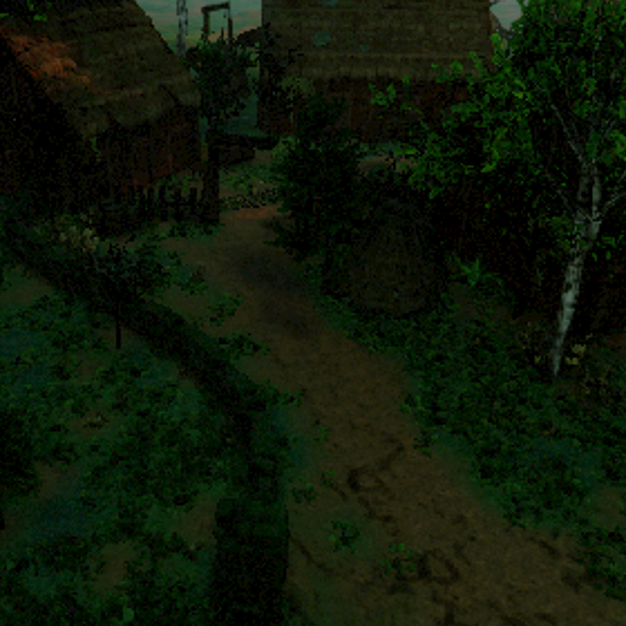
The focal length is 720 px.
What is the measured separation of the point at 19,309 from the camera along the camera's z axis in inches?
828

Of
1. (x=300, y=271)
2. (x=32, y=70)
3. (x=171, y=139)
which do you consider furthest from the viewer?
(x=171, y=139)

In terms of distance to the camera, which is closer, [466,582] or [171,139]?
[466,582]

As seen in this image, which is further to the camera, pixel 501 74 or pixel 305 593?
pixel 501 74

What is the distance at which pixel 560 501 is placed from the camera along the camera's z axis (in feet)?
51.0

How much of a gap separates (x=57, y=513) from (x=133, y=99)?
1964 cm

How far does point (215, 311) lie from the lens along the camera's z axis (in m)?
22.1

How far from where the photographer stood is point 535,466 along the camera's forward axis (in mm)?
16618

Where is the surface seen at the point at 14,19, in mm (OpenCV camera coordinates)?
(-11423, -11194, 26218)

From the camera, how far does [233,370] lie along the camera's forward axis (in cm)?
1760

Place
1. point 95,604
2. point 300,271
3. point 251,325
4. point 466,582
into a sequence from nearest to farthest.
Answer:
1. point 95,604
2. point 466,582
3. point 251,325
4. point 300,271

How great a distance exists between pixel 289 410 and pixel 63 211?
49.5 ft

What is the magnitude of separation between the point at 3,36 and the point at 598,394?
23296mm

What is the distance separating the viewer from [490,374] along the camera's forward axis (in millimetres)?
19657

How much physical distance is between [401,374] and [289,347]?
11.0ft

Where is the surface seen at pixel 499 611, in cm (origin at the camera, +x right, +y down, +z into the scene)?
(325, 531, 1313)

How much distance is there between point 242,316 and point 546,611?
1220 centimetres

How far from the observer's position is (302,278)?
77.6 ft

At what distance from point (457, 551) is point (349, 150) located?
440 inches

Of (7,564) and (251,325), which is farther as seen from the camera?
(251,325)

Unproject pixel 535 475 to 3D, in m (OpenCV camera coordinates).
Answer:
(4.81, 3.56, 16.28)

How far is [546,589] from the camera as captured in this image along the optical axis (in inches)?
537

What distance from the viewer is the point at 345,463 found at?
666 inches
